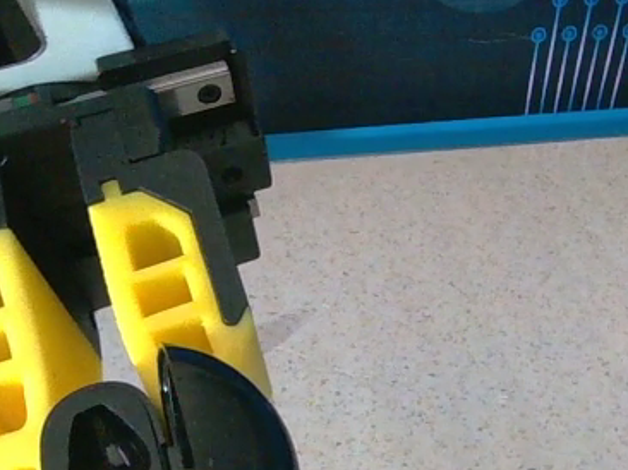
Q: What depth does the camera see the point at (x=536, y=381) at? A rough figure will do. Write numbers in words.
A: Forty-six centimetres
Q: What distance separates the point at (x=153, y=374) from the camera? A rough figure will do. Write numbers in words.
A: Thirteen centimetres
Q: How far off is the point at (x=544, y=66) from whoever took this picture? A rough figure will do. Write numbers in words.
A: Seventy-seven centimetres
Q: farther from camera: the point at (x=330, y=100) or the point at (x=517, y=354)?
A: The point at (x=330, y=100)
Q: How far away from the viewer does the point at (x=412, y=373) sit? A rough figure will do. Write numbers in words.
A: Forty-seven centimetres
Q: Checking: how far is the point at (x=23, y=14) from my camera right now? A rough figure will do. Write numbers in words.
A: Eleven centimetres
